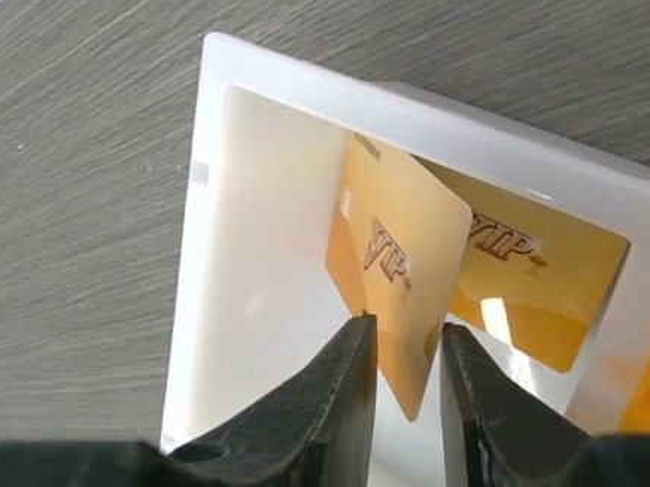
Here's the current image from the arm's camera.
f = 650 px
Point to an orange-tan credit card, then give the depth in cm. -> x=398, y=261, 15.7 centimeters
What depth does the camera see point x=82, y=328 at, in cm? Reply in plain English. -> Its depth is about 38.3 centimeters.
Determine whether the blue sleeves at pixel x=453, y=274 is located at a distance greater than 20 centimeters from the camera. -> No blue sleeves in view, so I can't say.
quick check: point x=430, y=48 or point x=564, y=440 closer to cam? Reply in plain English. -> Point x=564, y=440 sits closer.
